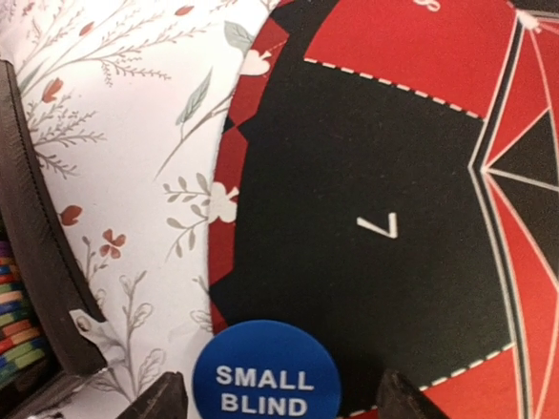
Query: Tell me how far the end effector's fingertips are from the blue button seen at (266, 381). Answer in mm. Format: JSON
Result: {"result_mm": 6}
